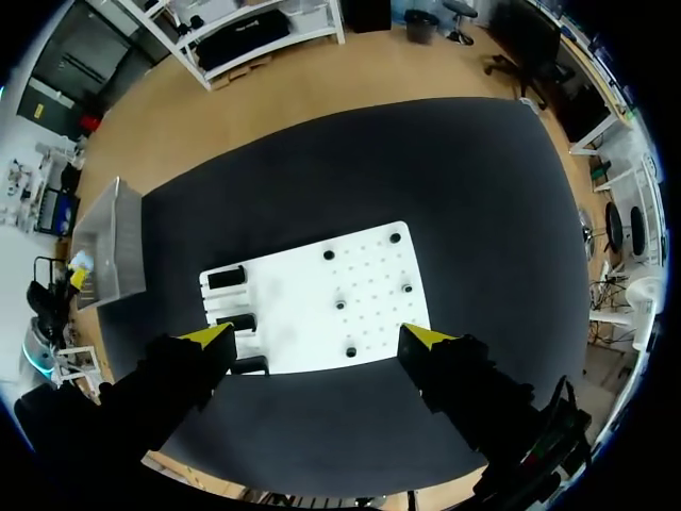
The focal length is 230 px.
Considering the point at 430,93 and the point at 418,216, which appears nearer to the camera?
the point at 418,216

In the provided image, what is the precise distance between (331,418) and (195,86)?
7.974 feet

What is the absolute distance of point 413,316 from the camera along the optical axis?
247 millimetres

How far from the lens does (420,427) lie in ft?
0.74

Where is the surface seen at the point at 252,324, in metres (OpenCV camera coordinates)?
(-0.093, 0.096, 0.265)

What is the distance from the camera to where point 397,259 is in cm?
25.8

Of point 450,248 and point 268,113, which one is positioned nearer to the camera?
point 450,248

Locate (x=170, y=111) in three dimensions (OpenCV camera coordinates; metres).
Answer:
(-1.449, -1.284, 1.435)

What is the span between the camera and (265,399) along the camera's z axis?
0.27 meters

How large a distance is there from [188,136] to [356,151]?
1652mm

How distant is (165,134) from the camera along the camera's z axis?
54.66 inches

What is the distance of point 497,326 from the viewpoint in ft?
0.74

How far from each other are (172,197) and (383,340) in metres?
0.41

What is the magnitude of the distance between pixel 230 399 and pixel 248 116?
1504mm

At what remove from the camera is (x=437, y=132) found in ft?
0.88

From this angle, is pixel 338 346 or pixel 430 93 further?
pixel 430 93

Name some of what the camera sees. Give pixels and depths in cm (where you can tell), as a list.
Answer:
- box [112, 245]
- board [320, 281]: 26.9 cm

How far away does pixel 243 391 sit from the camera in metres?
0.27
